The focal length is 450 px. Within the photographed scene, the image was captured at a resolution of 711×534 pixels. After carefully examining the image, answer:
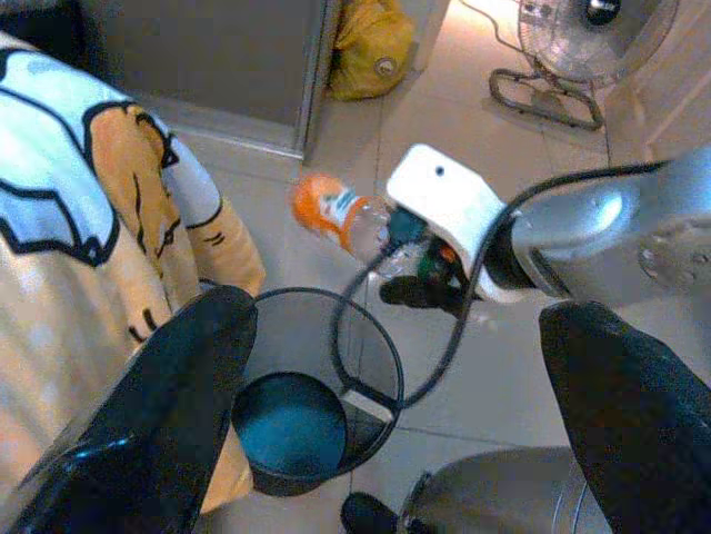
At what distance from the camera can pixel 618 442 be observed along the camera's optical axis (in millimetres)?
74

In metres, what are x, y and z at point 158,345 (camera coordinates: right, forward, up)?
(-0.032, 0.072, -0.012)

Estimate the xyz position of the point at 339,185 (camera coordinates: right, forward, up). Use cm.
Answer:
(-1.8, 38.7, 7.2)

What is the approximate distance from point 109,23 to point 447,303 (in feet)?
3.089

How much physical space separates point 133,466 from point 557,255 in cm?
21.1

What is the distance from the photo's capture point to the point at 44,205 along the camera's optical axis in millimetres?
230

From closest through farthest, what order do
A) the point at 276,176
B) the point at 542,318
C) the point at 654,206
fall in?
the point at 542,318
the point at 654,206
the point at 276,176

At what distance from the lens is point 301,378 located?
31.29 inches

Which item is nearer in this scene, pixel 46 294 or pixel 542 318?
pixel 542 318

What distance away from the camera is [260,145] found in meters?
1.070

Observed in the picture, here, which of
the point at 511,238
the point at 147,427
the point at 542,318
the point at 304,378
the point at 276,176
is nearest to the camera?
the point at 147,427

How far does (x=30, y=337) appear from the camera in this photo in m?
0.212

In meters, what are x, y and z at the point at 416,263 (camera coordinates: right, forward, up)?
(0.035, 0.287, 0.004)

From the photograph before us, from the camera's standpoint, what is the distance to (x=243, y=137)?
3.493ft

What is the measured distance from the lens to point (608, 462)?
78mm

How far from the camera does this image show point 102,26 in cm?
87.9

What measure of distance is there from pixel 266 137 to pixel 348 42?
31.1cm

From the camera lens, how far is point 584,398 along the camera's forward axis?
0.278 feet

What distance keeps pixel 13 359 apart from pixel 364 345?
1.665ft

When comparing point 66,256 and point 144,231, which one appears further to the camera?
point 144,231

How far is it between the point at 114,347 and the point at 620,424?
27.5 cm

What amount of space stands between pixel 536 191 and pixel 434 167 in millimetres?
57

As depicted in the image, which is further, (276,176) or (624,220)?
(276,176)
